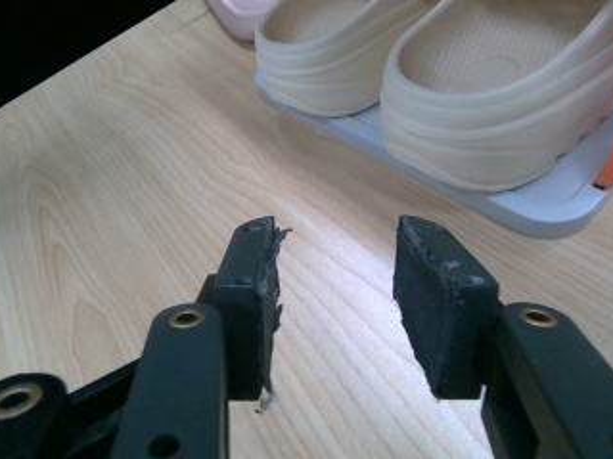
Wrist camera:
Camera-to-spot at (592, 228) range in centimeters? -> Maybe 18.5 cm.
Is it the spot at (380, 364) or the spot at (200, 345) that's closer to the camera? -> Should be the spot at (200, 345).
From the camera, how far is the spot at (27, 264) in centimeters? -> Depth: 27.4 cm.
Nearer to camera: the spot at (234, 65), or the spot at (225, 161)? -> the spot at (225, 161)
